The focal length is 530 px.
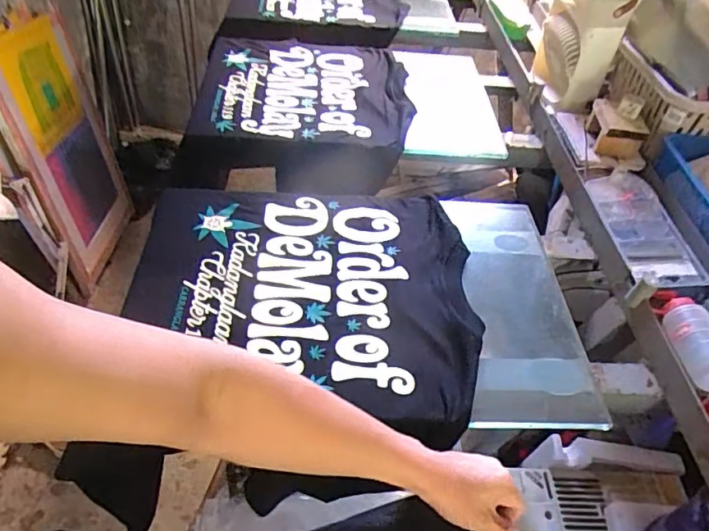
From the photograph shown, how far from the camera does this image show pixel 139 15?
221.0 centimetres

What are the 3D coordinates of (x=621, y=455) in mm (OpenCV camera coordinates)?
(539, 383, 1062)

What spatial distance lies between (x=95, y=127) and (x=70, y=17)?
0.51 meters

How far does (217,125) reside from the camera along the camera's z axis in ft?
3.29

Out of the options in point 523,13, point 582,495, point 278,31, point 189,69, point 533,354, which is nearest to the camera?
point 533,354

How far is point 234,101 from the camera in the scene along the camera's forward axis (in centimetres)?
107.1

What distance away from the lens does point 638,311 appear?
2.483 feet

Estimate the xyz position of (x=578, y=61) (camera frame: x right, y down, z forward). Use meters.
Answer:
(0.485, -0.443, 1.138)

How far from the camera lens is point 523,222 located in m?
0.88

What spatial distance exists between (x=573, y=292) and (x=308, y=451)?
995 millimetres

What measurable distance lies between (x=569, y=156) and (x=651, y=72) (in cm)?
23.7

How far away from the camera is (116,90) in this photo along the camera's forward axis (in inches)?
94.63

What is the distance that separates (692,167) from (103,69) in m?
2.33

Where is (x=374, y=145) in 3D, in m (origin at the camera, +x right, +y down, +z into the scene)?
(0.039, -0.234, 1.025)

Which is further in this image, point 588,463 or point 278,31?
point 278,31

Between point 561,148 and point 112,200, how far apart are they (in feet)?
5.41

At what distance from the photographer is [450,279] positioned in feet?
2.48

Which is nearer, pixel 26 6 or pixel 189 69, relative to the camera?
pixel 26 6

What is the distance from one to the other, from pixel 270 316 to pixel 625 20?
3.090 ft

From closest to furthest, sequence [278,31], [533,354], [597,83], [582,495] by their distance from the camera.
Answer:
[533,354] < [582,495] < [597,83] < [278,31]

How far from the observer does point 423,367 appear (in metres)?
0.66

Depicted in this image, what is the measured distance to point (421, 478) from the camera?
49.4cm

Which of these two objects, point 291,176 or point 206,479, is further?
point 206,479
